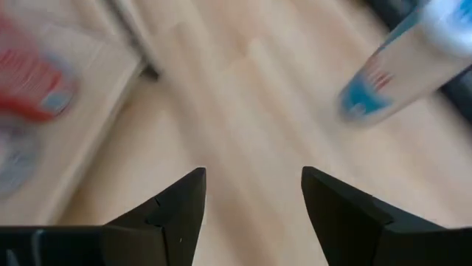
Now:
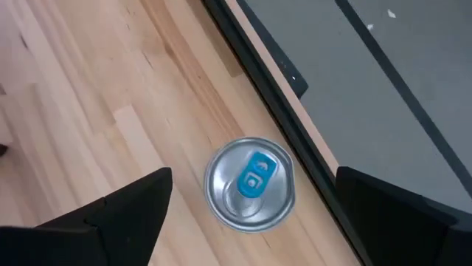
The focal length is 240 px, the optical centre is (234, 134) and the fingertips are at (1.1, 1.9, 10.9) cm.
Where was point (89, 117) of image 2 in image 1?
[225, 49]
